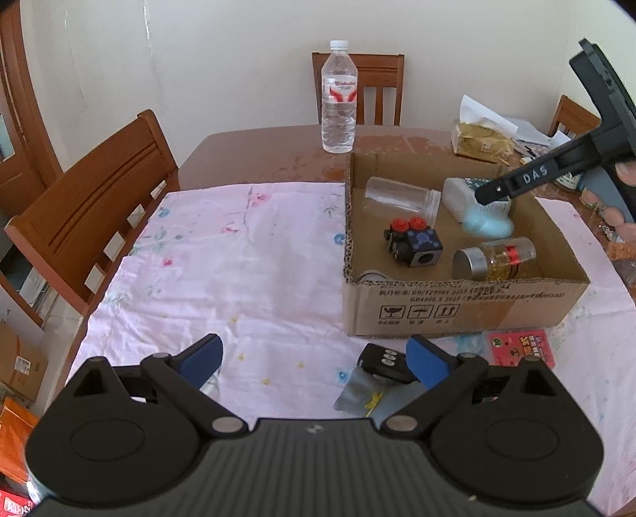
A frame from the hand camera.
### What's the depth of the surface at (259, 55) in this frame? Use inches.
40.1 inches.

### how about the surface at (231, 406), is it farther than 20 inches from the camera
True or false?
False.

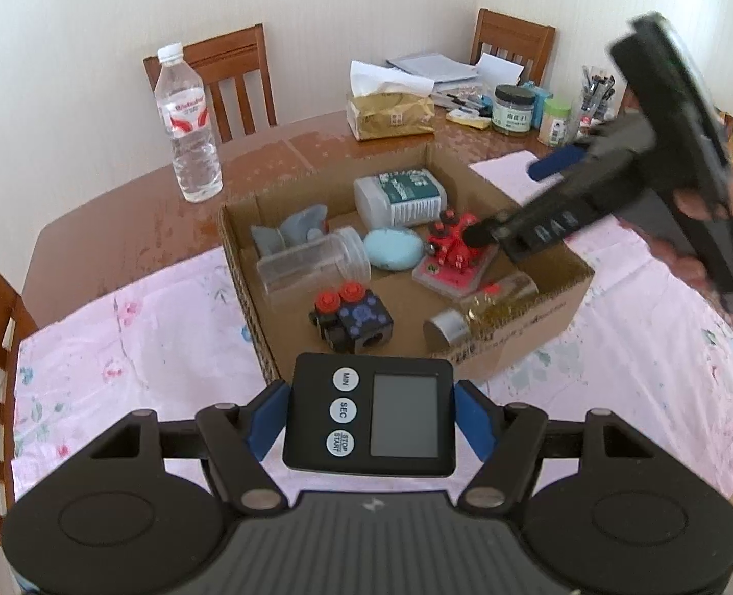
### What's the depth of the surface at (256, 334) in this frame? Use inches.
9.4 inches.

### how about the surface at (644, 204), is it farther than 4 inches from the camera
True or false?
True.

